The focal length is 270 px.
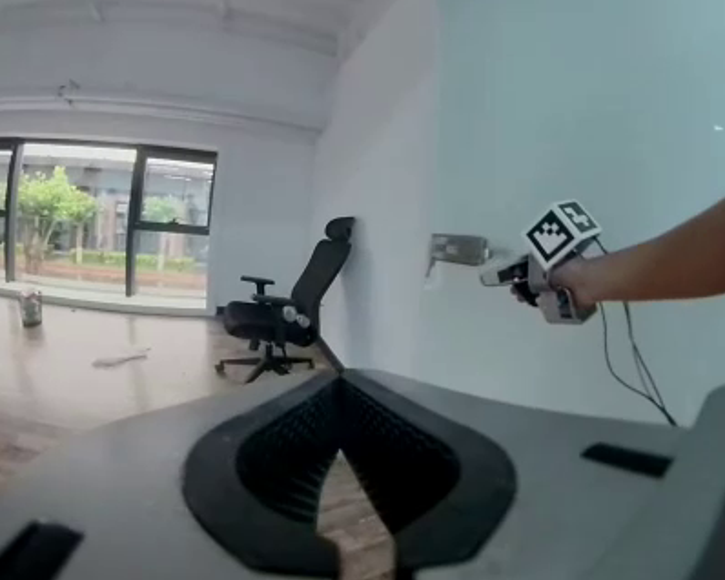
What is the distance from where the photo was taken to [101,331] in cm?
193.1

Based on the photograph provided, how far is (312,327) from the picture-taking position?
5.967 feet

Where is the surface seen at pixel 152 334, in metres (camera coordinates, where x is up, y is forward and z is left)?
(-0.500, 2.174, 1.926)

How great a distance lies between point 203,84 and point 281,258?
83.91 inches

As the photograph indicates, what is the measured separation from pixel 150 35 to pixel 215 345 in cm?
339.0

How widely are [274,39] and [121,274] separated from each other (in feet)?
11.16

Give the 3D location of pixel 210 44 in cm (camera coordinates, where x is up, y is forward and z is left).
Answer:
(259.7, 193.9, 162.7)

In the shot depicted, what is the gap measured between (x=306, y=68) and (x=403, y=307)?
2894mm

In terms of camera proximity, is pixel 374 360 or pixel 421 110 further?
pixel 374 360

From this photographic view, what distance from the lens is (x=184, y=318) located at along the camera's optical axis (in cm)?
272.7

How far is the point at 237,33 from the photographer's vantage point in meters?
2.00

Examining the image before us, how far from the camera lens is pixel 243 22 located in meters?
1.97

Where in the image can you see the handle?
(461,250)

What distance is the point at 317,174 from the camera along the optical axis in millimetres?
2695

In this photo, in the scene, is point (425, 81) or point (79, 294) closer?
point (425, 81)

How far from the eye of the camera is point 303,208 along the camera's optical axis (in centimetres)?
296.2

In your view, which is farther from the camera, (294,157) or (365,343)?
(294,157)

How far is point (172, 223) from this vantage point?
8.925 feet
